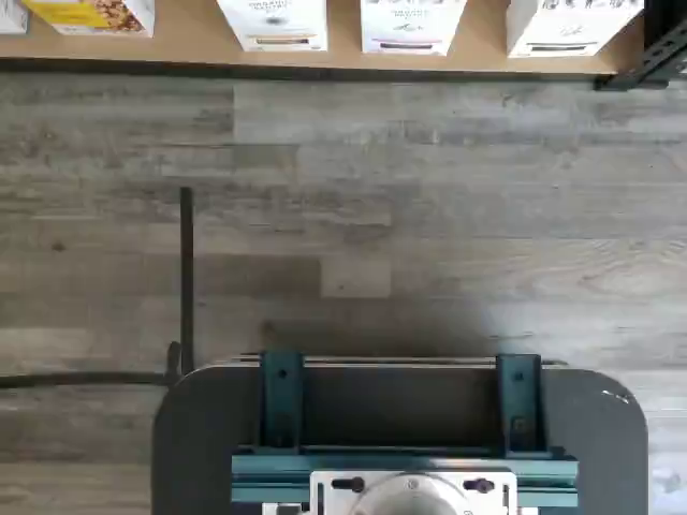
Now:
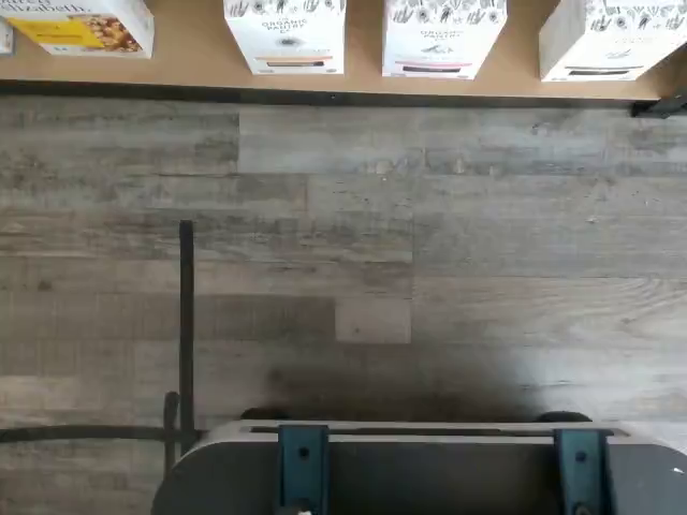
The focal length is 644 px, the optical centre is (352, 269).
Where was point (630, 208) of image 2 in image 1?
[592, 175]
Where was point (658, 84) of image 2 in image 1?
[616, 59]
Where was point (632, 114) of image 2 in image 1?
[595, 87]
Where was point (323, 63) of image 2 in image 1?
[308, 41]
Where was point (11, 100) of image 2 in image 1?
[26, 77]
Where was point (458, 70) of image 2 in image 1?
[430, 46]
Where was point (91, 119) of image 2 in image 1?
[99, 94]
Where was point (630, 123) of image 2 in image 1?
[593, 96]
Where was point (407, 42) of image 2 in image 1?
[380, 20]
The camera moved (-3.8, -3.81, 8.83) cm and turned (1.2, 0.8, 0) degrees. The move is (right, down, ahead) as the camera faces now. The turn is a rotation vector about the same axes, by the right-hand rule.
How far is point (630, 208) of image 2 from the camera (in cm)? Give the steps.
Match in image 1: (592, 175)
Lens distortion: small
With the camera's turn undone = (592, 175) rotated by (-1.2, -0.8, 0) degrees = (581, 189)
Parallax in x = 581 - 630 = -49 px
Pixels from centre = 581 - 352 = 229 px
Depth = (focal length · move right - pixels from centre · move ahead) / parallax = (644 · (-3.8) - 229 · 8.83) / (-49) = (-2447.2 - 2022.07) / (-49) = -4469.27 / (-49) = 91.2 cm
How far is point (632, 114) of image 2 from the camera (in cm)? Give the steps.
Match in image 1: (595, 87)
Lens distortion: small
With the camera's turn undone = (595, 87) rotated by (-1.2, -0.8, 0) degrees = (583, 102)
Parallax in x = 583 - 632 = -49 px
Pixels from centre = 583 - 352 = 231 px
Depth = (focal length · move right - pixels from centre · move ahead) / parallax = (644 · (-3.8) - 231 · 8.83) / (-49) = (-2447.2 - 2039.73) / (-49) = -4486.93 / (-49) = 91.6 cm
